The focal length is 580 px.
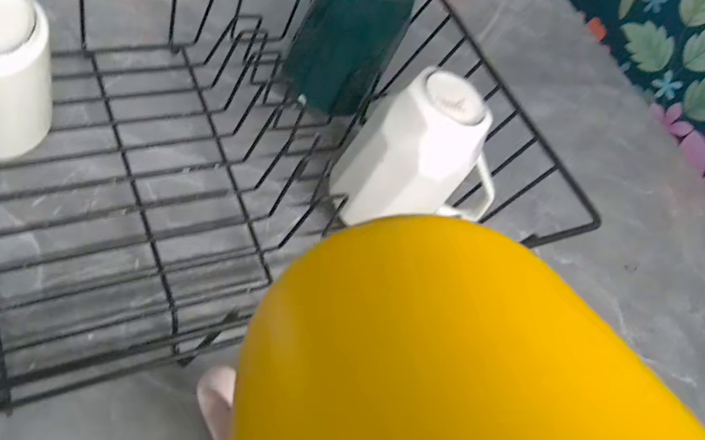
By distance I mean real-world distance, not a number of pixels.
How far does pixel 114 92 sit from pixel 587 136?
0.522 m

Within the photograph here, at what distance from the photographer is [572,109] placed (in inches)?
29.02

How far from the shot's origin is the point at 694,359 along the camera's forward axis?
0.589 meters

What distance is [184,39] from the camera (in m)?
0.533

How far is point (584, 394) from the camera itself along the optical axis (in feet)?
0.250

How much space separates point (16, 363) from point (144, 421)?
3.42 inches

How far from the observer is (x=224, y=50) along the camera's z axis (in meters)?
0.547

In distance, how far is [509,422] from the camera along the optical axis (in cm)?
7.0

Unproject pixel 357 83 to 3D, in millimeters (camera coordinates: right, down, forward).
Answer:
(-1, -107, 501)

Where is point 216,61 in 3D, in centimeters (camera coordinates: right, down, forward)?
(-13.1, -13.9, 53.5)

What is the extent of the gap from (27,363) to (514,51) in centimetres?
64.1

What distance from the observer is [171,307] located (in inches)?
15.09

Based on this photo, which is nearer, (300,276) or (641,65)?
(300,276)

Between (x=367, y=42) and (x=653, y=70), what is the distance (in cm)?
54.2

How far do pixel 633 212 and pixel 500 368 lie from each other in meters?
0.651

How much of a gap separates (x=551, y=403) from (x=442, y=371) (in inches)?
0.49

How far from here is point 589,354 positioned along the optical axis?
84 millimetres

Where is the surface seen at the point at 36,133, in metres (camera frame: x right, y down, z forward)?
(-0.224, -0.057, 0.380)

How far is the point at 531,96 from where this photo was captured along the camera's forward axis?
0.718 meters
